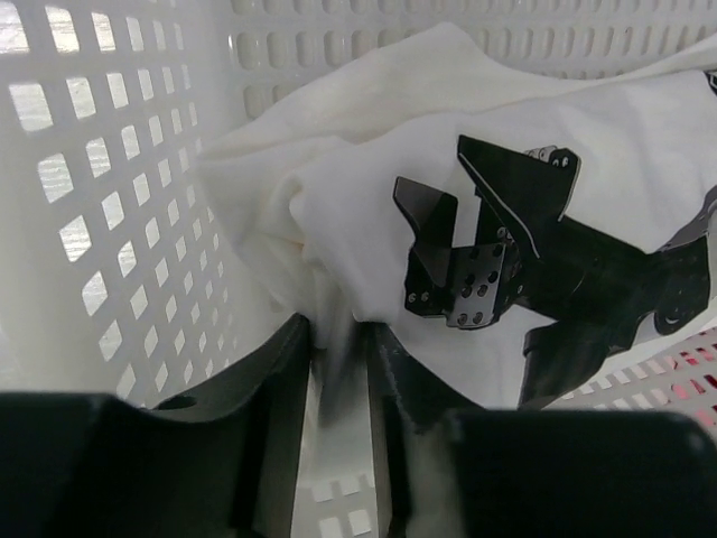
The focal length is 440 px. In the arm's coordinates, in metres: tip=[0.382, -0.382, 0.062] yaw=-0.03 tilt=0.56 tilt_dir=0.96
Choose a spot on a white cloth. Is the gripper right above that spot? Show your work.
White cloth: pixel (299, 182)
Spot straight below the gripper: (339, 323)
Offset right in the image: about -0.012 m
Offset up in the image: about 0.050 m
Image right, in the arm's axes = (cos(yaw), sin(yaw)) = (cos(-0.03), sin(-0.03)) = (1.000, -0.030)
Image up, in the arm's axes = (-sin(yaw), cos(yaw)) = (0.030, 1.000)
Move = offset right * image right + offset up * image up = -0.012 * (1.000, -0.030) + 0.050 * (0.030, 1.000) = (-0.011, 0.050) m
Target = tip + move = (0.382, -0.382) + (-0.011, 0.050) = (0.371, -0.332) m
Length of the move = sqrt((-0.011)^2 + 0.050^2) = 0.051 m
Lined up (within 0.02 m)? 0.051 >= 0.02, so no
